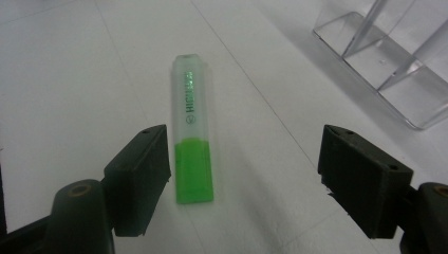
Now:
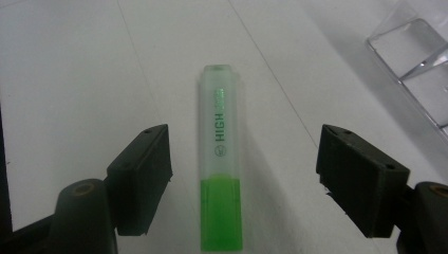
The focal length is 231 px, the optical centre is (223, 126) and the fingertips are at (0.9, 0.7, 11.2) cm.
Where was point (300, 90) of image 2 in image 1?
[260, 71]
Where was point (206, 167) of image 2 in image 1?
[179, 134]
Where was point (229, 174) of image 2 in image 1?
[198, 137]
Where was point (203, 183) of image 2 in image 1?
[176, 147]
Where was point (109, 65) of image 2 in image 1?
[94, 64]
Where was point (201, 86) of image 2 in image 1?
[173, 72]
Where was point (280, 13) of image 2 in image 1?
[239, 14]
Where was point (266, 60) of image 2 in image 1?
[230, 51]
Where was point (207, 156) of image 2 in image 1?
[179, 125]
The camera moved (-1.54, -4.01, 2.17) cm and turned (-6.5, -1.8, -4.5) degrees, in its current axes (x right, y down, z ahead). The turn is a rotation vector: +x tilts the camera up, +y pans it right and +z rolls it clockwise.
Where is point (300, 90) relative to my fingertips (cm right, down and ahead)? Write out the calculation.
Match in image 1: (260, 71)
Lens distortion: small
Corrected for the turn = (260, 71) rotated by (6.5, 1.8, 4.5) degrees = (274, 46)
Parallax in y = 46 - 90 = -44 px
Pixels from centre = 46 - 126 = -80 px
Depth = (focal length * move down - pixels from centre * move ahead) / parallax = (231 * (-4.01) - (-80) * 2.17) / (-44) = (-926.31 - (-173.6)) / (-44) = -752.71 / (-44) = 17.1 cm
Right of the camera = (x - centre x) * depth / focal length = (300 - 223) * 17.1 / 231 = 5.7 cm
Down from the camera = (y - centre y) * depth / focal length = (90 - 126) * 17.1 / 231 = -2.7 cm
From the fingertips = (right, down, depth) - fingertips = (5.7, -2.7, 17.1) - (0.9, 0.7, 11.2) = (4.8, -3.4, 5.9) cm
Would the fingertips close on that exact spot? no
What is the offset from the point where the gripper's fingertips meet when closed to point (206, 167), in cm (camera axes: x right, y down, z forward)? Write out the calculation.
Match in image 1: (179, 134)
Lens distortion: small
Corrected for the turn = (179, 134) rotated by (6.5, 1.8, 4.5) degrees = (187, 105)
Parallax in y = 105 - 167 = -62 px
Pixels from centre = 105 - 126 = -21 px
Depth = (focal length * move down - pixels from centre * move ahead) / parallax = (231 * (-4.01) - (-21) * 2.17) / (-62) = (-926.31 - (-45.57)) / (-62) = -880.74 / (-62) = 14.2 cm
Right of the camera = (x - centre x) * depth / focal length = (206 - 223) * 14.2 / 231 = -1.0 cm
Down from the camera = (y - centre y) * depth / focal length = (167 - 126) * 14.2 / 231 = 2.5 cm
From the fingertips = (right, down, depth) - fingertips = (-1.0, 2.5, 14.2) - (0.9, 0.7, 11.2) = (-1.9, 1.8, 3.0) cm
Would the fingertips close on that exact spot? no
